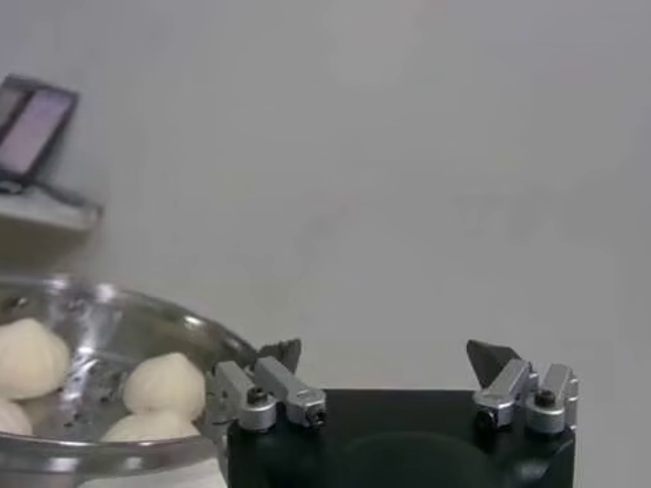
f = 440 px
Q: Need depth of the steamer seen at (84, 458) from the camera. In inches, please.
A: 9.0 inches
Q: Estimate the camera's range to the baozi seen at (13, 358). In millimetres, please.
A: 376 millimetres
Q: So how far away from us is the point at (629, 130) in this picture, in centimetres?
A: 40.7 centimetres
